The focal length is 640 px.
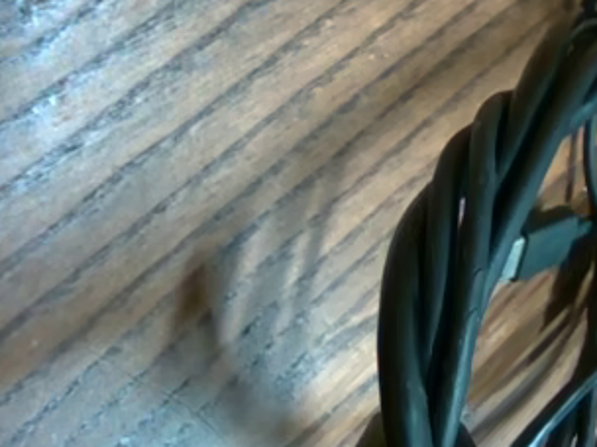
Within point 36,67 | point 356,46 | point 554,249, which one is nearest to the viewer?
point 36,67

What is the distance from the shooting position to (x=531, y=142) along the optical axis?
86 mm

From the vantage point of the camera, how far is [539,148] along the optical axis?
85 millimetres

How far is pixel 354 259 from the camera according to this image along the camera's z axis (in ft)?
0.42

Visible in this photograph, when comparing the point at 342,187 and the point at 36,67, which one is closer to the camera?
the point at 36,67

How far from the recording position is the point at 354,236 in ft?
0.42

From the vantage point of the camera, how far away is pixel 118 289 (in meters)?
0.11

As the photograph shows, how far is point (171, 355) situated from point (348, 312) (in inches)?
1.40

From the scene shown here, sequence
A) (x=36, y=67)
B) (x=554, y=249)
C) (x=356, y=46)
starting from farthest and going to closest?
(x=554, y=249)
(x=356, y=46)
(x=36, y=67)

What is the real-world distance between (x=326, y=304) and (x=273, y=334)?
12mm

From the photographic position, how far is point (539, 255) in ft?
0.49

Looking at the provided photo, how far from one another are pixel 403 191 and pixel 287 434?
5.4 cm

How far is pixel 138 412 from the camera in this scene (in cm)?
11.3

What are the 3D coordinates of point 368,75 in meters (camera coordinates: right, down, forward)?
(0.013, -0.028, 0.121)

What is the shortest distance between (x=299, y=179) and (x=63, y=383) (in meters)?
0.05

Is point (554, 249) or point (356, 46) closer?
point (356, 46)

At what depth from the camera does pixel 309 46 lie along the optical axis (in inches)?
4.50

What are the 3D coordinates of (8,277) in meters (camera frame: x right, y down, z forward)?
(-0.040, 0.008, 0.099)

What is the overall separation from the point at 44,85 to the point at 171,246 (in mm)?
30

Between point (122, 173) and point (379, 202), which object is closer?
point (122, 173)

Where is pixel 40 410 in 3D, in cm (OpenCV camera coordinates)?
(-3.8, 2.8, 10.5)

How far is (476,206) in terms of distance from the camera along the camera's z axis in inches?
3.21

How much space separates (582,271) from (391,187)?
7.5 centimetres
